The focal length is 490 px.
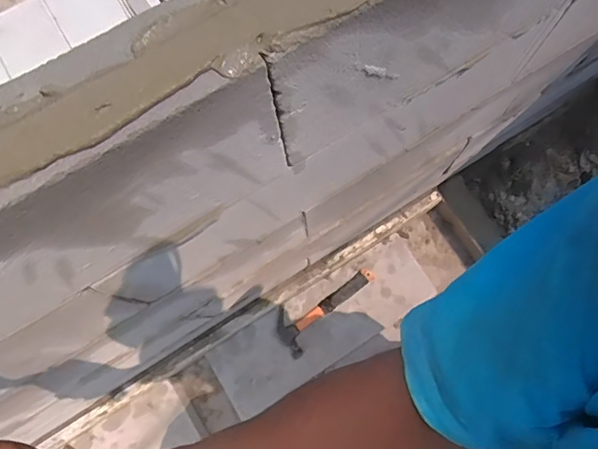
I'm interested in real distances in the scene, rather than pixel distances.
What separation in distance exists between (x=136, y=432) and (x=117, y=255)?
3.195 ft

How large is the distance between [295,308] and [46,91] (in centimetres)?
104.5

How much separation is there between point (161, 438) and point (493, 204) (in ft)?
3.65

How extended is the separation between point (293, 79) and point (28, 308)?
0.31 meters

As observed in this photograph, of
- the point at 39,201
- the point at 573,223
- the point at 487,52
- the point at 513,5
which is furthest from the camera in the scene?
the point at 487,52

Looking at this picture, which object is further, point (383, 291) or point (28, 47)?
point (28, 47)

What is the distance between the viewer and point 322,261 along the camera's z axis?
124.9cm

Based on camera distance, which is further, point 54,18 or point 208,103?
point 54,18

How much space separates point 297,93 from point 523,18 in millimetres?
305

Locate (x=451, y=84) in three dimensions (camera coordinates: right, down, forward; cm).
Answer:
(17.5, -16.0, 55.4)

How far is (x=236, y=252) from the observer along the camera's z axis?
2.243 ft

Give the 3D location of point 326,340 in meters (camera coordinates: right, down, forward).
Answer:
(0.071, 0.299, 1.276)

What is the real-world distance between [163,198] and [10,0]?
5.116ft

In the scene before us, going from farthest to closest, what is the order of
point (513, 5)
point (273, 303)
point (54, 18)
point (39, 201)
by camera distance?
point (54, 18), point (273, 303), point (513, 5), point (39, 201)

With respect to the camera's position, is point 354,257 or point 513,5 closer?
point 513,5

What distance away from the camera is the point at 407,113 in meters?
0.57

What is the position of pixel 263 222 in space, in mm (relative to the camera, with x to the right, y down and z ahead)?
(-45, -3, 640)

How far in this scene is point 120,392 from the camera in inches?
47.35

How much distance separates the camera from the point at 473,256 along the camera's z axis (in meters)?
1.37

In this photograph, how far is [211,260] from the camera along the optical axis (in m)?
0.65

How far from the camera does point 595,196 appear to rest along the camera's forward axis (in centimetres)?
24.2

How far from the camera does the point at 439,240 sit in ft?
4.55

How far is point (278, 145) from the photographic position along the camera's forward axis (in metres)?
0.44
